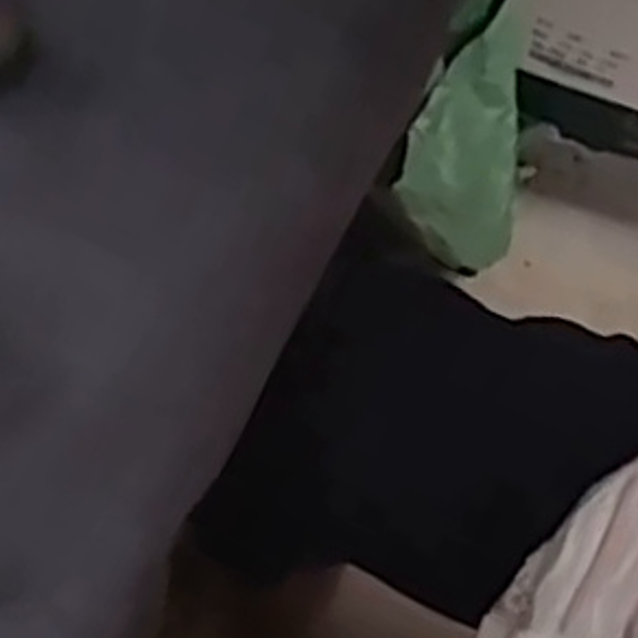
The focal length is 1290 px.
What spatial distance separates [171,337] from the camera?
1.183ft

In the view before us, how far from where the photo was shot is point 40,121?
0.39 meters

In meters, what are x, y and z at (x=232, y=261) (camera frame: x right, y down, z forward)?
(-0.025, -0.017, 0.375)

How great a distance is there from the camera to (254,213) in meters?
0.38

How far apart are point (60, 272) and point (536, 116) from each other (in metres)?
0.66

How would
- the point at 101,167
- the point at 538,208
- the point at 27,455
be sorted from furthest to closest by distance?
the point at 538,208, the point at 101,167, the point at 27,455

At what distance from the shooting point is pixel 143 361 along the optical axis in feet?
1.17

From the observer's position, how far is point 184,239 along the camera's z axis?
37.5 centimetres

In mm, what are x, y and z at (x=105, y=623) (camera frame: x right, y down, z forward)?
(-54, 77, 325)

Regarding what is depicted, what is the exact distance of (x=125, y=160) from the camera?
1.260 ft

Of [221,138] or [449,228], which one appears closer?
[221,138]

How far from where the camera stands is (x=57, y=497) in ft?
1.10

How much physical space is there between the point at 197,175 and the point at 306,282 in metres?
0.05

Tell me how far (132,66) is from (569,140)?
63.7 centimetres

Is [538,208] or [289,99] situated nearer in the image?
[289,99]

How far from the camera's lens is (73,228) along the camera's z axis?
1.227 ft

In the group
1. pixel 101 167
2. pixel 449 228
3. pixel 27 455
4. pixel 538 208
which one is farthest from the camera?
pixel 538 208

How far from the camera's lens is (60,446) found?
343 millimetres

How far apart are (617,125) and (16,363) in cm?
70.4

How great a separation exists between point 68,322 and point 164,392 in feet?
0.11

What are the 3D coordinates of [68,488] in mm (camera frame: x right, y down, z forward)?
(-66, 45, 338)

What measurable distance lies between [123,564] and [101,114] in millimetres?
137

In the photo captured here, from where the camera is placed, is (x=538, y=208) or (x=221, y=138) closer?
(x=221, y=138)
